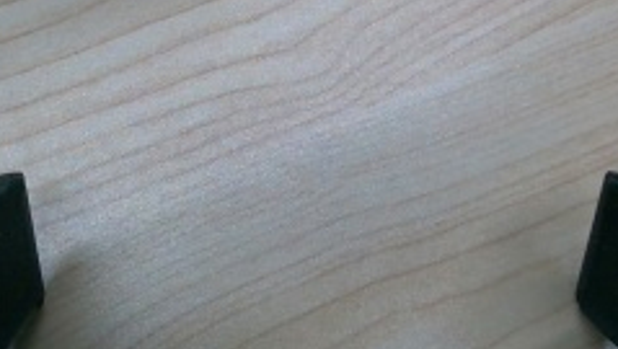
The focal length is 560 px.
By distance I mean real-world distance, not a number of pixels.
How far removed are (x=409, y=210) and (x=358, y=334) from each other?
25mm

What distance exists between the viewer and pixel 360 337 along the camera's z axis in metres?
0.09

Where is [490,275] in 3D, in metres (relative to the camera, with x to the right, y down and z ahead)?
(0.031, 0.018, 0.099)

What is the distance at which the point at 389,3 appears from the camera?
0.12 m

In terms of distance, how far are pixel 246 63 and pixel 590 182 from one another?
2.76 inches

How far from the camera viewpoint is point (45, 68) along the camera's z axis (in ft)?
0.36

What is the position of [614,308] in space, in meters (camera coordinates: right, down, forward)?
(0.044, 0.019, 0.082)

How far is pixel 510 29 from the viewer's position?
124 mm

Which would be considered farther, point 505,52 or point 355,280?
point 505,52

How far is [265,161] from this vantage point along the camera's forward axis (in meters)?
0.11

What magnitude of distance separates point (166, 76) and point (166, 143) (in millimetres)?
15

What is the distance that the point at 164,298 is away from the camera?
93mm

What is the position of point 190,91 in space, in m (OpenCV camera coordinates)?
(-0.024, -0.016, 0.111)

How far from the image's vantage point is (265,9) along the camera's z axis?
122mm

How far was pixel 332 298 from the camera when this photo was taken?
3.76 inches

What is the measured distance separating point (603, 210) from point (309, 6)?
0.233 ft

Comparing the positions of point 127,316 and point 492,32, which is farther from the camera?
point 492,32

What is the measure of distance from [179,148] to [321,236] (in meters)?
0.03

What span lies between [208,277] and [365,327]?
28 mm

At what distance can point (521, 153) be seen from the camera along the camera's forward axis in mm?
111

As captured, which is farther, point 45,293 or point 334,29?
point 334,29
